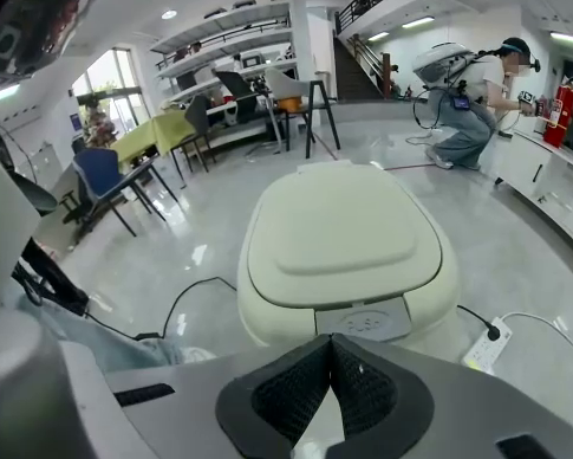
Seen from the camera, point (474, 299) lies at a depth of 342 mm.
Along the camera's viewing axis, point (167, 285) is 798 mm out.
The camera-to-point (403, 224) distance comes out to 150 mm.
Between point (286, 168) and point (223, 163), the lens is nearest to point (286, 168).
